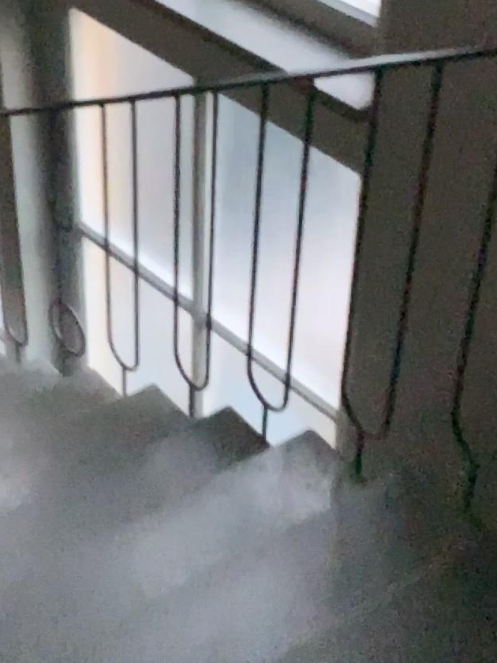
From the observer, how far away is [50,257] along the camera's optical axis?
3578 mm

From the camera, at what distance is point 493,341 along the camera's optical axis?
262 centimetres

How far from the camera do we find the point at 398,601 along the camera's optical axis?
195cm

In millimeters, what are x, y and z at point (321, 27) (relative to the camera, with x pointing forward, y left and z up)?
(2927, -172, 714)

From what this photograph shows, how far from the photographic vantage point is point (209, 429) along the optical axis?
9.56 feet

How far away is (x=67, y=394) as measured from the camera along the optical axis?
361 cm

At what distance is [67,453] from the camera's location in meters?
3.08

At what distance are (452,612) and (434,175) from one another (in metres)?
0.98

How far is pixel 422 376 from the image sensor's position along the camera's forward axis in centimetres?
259

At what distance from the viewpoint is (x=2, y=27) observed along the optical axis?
12.8 ft

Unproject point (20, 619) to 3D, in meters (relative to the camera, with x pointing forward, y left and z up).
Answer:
(2.27, 0.40, -0.50)

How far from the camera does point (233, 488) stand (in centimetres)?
257

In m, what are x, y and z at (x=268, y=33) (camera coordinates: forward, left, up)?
(2.96, -0.05, 0.71)
